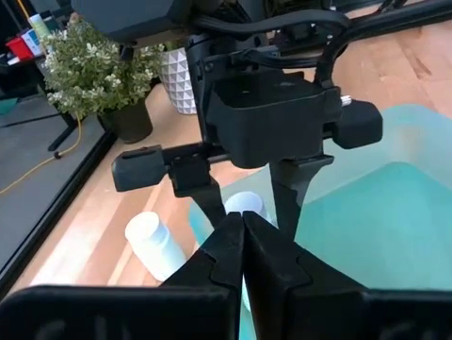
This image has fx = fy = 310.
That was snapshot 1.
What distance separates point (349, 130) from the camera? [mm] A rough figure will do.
210 millimetres
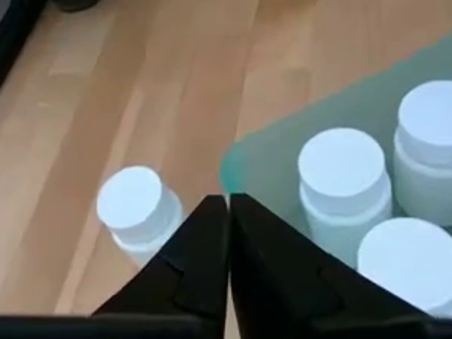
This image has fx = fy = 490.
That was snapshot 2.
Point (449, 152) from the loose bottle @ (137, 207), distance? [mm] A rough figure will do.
136 millimetres
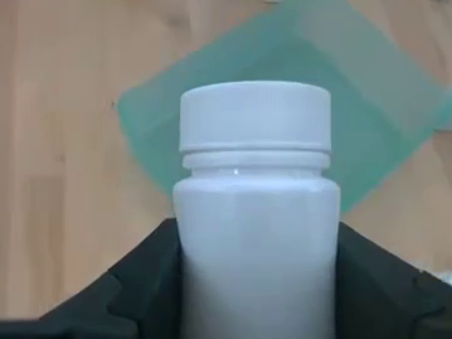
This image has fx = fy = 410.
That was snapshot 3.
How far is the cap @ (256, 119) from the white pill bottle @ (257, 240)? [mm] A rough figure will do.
24 millimetres
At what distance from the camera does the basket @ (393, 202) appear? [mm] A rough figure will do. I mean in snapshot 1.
312 millimetres
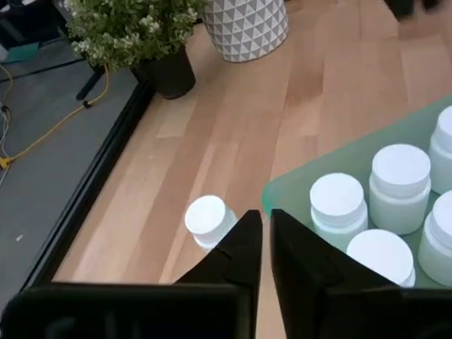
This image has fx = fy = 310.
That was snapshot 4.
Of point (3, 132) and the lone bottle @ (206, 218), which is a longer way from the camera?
Point (3, 132)
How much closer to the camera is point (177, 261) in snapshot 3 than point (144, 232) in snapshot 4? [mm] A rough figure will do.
251 millimetres
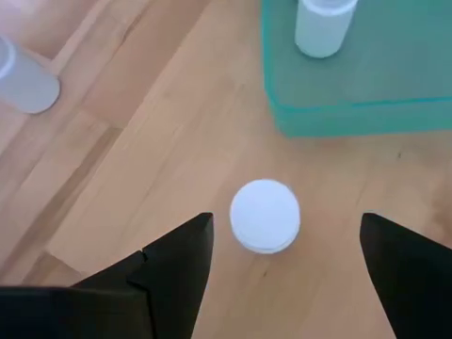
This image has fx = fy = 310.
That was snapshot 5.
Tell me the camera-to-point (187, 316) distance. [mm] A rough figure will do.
81 millimetres
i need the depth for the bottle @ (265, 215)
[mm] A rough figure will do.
143 millimetres
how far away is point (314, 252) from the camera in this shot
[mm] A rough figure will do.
205 millimetres
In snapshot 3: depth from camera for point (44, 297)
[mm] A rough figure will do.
328 millimetres
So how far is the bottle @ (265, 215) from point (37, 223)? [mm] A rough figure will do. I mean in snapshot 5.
178 millimetres
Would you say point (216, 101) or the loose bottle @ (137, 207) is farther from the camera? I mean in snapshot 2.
Point (216, 101)
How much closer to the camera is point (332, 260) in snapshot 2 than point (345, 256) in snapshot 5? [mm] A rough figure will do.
124 millimetres
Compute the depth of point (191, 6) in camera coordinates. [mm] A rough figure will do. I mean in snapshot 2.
423 millimetres
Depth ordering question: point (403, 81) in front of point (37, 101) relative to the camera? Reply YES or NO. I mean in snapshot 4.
YES
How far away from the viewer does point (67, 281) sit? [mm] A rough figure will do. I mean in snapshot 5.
216 millimetres
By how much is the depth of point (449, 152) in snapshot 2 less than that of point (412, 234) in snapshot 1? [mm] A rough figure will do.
72 millimetres
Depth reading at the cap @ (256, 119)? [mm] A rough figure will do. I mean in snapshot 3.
85 millimetres
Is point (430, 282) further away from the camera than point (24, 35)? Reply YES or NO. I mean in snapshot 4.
NO
